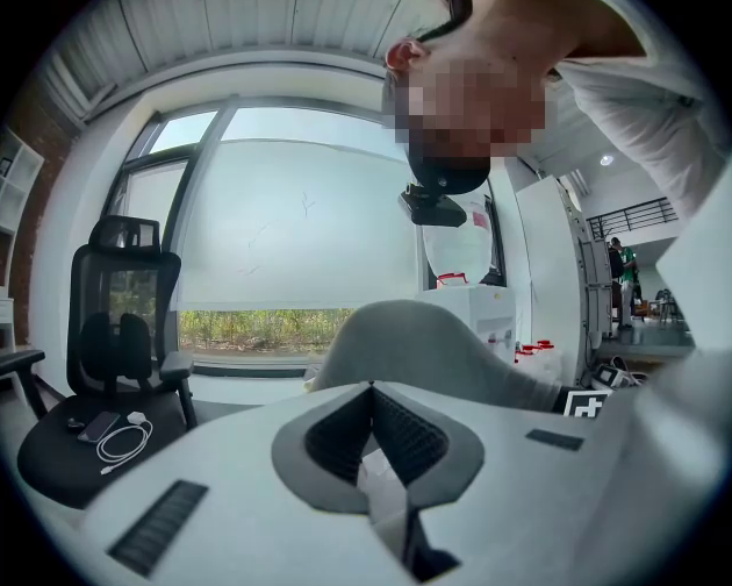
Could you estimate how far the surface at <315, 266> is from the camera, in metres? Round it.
1.01 metres
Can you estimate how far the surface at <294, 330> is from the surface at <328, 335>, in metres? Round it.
0.20 metres
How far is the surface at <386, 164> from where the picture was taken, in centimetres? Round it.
121 centimetres
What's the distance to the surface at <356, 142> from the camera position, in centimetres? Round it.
115 centimetres
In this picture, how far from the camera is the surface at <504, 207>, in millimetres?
1328 millimetres
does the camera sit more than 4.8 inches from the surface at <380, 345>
yes
